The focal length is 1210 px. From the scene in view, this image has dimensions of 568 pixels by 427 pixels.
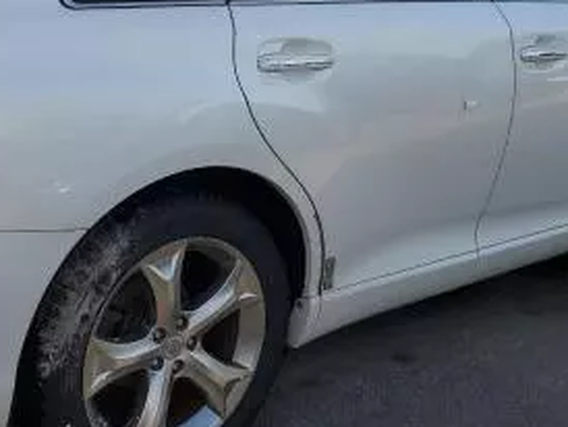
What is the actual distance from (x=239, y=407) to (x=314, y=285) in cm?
40

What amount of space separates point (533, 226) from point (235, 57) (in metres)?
1.58

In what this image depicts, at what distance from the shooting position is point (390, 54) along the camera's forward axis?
3.38 metres

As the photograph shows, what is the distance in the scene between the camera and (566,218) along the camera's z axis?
4.30 meters

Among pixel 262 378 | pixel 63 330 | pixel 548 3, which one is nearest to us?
pixel 63 330

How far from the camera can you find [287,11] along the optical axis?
315 centimetres

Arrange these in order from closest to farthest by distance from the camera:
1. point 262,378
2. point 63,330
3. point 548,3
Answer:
point 63,330, point 262,378, point 548,3

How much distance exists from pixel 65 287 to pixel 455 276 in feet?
5.05

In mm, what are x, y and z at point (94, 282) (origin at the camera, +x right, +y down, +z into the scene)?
(-433, 159, 2745)

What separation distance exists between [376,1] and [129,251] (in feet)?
3.65

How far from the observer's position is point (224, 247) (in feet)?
10.1

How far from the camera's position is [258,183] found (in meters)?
3.13

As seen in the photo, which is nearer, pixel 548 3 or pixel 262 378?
pixel 262 378

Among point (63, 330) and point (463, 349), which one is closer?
point (63, 330)

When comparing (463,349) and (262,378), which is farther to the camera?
(463,349)

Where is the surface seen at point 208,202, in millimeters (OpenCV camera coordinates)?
(-187, -28, 2989)

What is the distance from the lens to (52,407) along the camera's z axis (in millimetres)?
2784

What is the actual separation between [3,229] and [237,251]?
29.0 inches

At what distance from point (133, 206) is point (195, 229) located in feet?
0.60

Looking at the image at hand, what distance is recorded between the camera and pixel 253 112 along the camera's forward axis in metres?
3.00

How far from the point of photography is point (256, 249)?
123 inches

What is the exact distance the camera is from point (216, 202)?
301 cm

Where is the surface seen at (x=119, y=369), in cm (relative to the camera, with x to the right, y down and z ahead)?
(-40, 38, 293)
